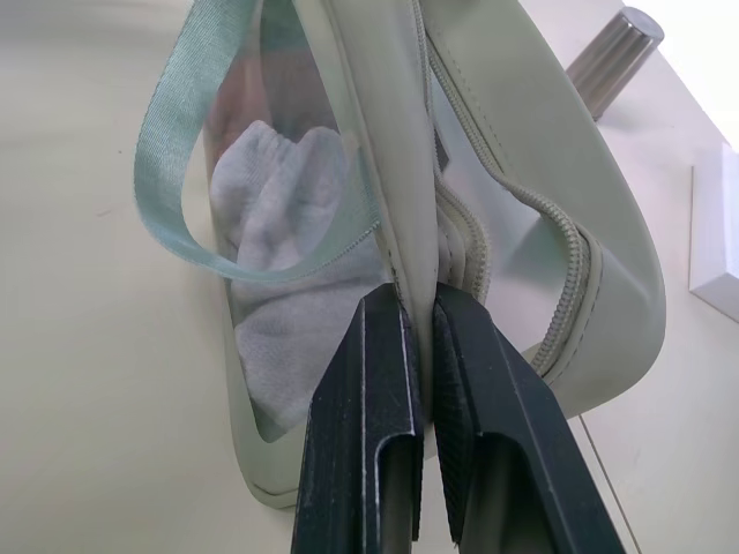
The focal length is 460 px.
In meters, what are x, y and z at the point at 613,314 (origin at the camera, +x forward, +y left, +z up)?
(0.093, -0.051, -0.008)

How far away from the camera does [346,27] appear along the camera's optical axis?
85 millimetres

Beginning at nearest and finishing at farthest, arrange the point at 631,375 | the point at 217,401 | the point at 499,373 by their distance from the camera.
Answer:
the point at 499,373 → the point at 631,375 → the point at 217,401

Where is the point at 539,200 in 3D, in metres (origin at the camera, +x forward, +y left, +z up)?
(0.106, -0.041, 0.018)

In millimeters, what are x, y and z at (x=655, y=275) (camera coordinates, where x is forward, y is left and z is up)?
(103, -66, 0)

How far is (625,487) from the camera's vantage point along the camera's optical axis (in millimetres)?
256

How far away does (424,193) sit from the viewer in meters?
0.083

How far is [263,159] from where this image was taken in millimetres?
201

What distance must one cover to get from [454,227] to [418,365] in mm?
31

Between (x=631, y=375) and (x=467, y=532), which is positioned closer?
(x=467, y=532)

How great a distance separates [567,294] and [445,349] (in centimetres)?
3.6

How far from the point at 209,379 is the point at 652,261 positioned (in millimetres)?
171

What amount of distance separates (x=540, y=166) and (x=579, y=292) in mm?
42

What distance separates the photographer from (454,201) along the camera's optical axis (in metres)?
0.095

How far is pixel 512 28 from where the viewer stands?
0.432 ft

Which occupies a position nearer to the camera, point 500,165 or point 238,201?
point 500,165

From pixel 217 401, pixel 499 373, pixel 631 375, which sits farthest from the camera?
pixel 217 401

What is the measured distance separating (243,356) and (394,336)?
0.141 m

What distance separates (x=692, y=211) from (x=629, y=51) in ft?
0.515

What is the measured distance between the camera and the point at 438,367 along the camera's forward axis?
7.3 cm

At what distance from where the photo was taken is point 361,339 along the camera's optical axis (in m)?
0.070

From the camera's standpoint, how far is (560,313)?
3.61 inches
